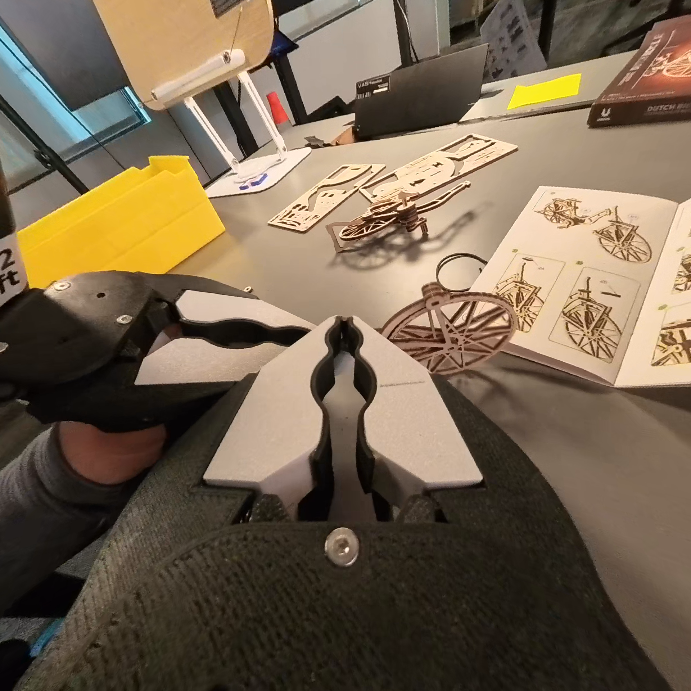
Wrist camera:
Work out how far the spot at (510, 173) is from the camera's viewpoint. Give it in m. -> In this image, the depth of the spot at (510, 173) is roughly 0.298 m.
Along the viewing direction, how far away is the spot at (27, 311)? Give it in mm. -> The camera sees the spot at (27, 311) at a depth of 128 mm.
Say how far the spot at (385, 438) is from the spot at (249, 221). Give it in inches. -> A straight line from the spot at (385, 438) to the spot at (249, 221) would be 18.2 in long.
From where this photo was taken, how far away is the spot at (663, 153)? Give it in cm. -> The spot at (663, 153) lies at roughly 24.1 cm from the camera.
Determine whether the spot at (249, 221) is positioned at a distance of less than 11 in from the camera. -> no
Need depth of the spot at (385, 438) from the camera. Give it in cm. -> From the lens, the spot at (385, 438) is about 7.4 cm away.
